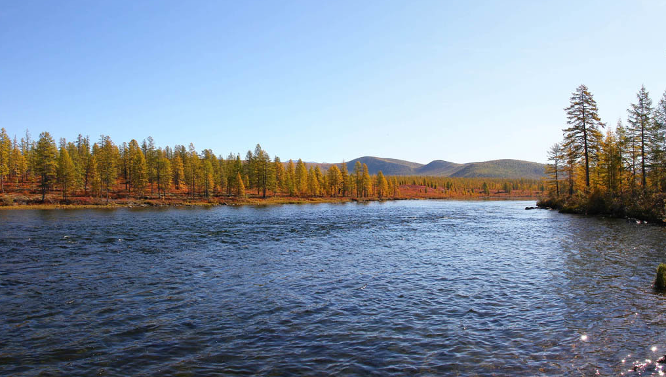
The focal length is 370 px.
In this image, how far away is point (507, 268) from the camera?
19.8 m

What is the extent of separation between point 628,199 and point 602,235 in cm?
1838

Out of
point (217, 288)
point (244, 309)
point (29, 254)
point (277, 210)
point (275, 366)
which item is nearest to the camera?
point (275, 366)

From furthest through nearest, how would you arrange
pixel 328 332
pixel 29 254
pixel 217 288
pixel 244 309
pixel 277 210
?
pixel 277 210, pixel 29 254, pixel 217 288, pixel 244 309, pixel 328 332

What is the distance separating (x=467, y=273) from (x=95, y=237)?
3118 cm

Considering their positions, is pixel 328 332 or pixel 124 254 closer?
pixel 328 332

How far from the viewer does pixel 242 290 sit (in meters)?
16.0

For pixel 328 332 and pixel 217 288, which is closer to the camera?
pixel 328 332

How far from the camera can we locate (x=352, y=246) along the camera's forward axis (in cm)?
2857

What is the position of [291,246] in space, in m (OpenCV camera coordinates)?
(-3.15, 4.43, 28.48)

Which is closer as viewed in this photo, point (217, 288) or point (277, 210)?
point (217, 288)

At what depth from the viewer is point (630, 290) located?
1462 cm

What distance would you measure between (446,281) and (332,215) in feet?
150

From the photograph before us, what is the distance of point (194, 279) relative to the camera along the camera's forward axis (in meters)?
18.2

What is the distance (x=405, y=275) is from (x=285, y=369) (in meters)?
10.7

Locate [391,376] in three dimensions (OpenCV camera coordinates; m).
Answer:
(1.38, 4.38, 8.72)

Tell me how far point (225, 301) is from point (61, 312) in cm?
555

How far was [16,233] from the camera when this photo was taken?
114 feet

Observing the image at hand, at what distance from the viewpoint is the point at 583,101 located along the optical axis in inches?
2037

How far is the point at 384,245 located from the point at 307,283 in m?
13.0

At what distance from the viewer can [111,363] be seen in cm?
959

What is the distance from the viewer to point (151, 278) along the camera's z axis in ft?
60.3

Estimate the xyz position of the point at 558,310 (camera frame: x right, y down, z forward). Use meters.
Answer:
(7.92, 4.29, 12.86)
